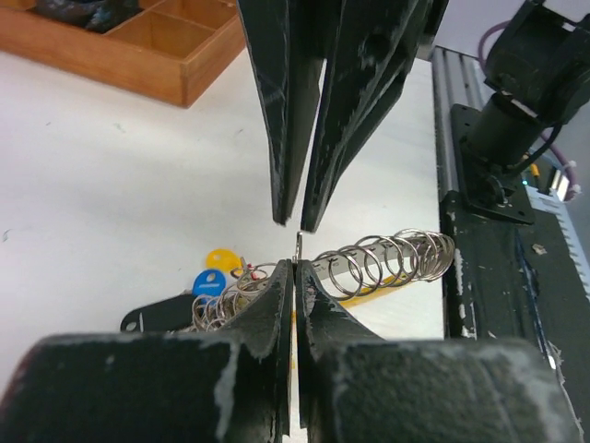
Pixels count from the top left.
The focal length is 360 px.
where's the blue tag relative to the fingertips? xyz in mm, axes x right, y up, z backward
(-57, -21, -86)
